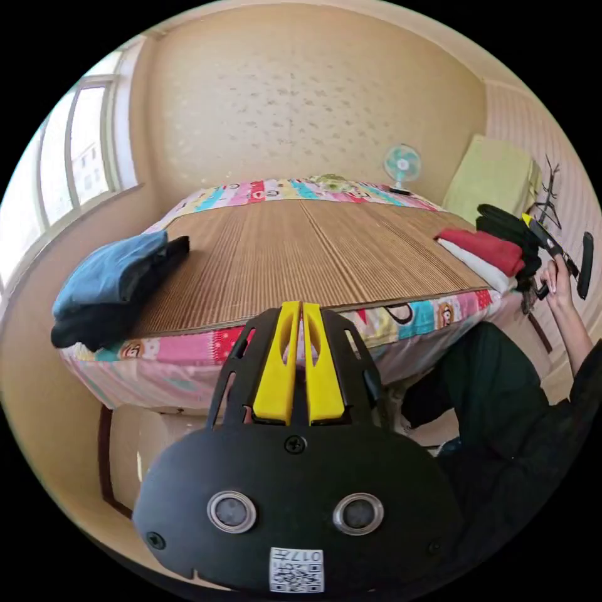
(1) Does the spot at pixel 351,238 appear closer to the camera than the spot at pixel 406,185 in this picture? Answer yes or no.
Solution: Yes.
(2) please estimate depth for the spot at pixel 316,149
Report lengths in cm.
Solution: 116.8
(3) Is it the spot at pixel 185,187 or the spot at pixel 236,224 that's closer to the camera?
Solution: spot at pixel 236,224
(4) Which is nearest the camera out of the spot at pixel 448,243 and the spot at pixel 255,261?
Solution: spot at pixel 255,261
